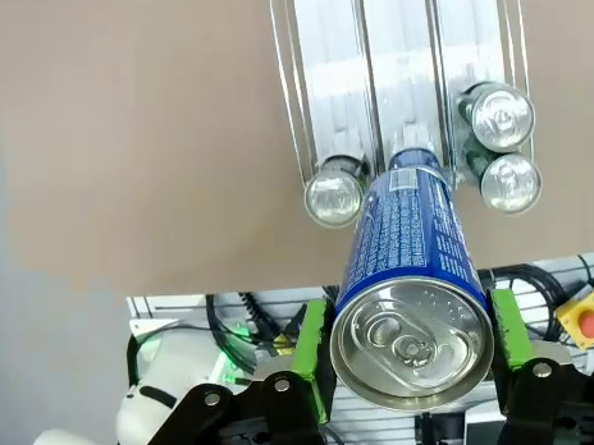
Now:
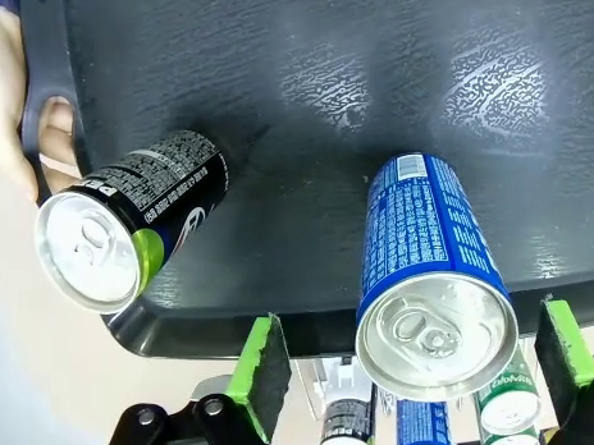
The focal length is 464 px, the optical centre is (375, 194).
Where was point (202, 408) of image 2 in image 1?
on the gripper
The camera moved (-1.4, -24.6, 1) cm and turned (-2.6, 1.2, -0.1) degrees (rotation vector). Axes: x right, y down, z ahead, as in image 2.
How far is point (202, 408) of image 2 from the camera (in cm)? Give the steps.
Same point in image 1: it moves with the camera, so can't triangulate
Depth ≈ 10.0 cm
